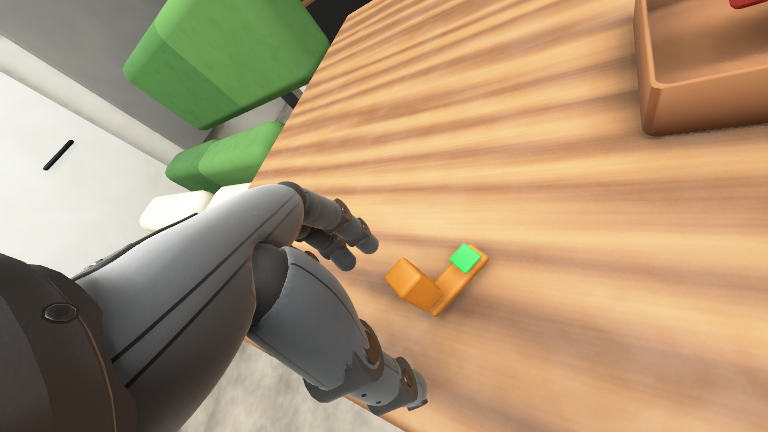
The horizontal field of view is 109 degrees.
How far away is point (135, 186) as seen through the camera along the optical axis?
2082mm

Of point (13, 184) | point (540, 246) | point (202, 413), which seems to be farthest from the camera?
point (13, 184)

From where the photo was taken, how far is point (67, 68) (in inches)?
71.39

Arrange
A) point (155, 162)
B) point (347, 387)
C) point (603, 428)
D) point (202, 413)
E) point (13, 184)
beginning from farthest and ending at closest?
point (155, 162) → point (13, 184) → point (202, 413) → point (603, 428) → point (347, 387)

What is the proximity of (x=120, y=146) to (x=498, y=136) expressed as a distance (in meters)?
2.71

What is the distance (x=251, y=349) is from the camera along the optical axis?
1.47 metres

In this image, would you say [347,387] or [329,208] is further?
[329,208]

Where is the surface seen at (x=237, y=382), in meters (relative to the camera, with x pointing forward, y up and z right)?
(1.401, -0.842, -0.741)

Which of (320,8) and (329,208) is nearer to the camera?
(329,208)

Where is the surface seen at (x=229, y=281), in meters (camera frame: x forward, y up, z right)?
(0.066, -0.016, -0.037)

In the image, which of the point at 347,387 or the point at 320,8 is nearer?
the point at 347,387

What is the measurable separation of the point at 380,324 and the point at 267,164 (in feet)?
1.41

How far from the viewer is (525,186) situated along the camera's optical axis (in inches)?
8.97

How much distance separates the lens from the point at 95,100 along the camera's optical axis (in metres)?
1.98

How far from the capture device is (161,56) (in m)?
1.13

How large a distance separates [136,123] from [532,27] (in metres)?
2.84

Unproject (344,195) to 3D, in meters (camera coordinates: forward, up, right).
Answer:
(0.357, 0.026, -0.051)

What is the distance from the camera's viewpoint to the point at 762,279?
0.447 ft

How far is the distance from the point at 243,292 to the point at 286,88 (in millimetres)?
1196

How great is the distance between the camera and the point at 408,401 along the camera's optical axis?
0.381ft

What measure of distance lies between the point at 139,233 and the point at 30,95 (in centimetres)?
100.9

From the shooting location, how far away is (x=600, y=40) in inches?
10.21

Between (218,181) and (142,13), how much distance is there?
1808mm
